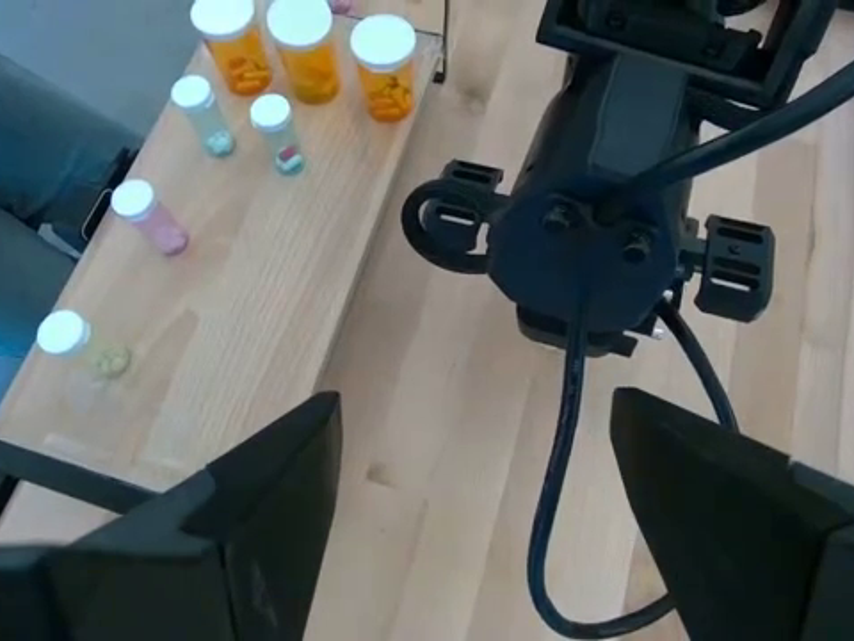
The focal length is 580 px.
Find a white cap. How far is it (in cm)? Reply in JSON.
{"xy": [383, 38], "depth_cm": 39.7}
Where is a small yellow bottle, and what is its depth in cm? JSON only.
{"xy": [237, 45], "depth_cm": 41.6}
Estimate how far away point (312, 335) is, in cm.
39.3
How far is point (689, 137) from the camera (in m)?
0.19
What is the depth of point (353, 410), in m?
0.42
